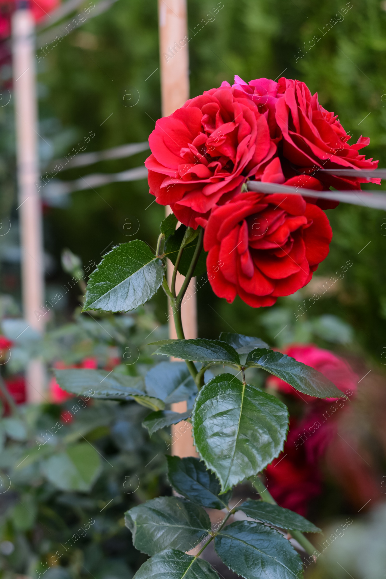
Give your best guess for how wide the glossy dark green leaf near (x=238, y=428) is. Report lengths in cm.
Somewhere near 5.3 centimetres.
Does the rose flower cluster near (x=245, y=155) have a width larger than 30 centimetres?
no
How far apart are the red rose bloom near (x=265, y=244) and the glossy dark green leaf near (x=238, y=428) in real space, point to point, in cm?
Straight line: 10.5 centimetres.
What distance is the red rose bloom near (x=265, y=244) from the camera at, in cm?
About 34.0 centimetres from the camera.
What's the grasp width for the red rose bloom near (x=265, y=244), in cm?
It measures about 7.6 centimetres.
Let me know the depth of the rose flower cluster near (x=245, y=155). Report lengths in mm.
Depth: 339 millimetres.
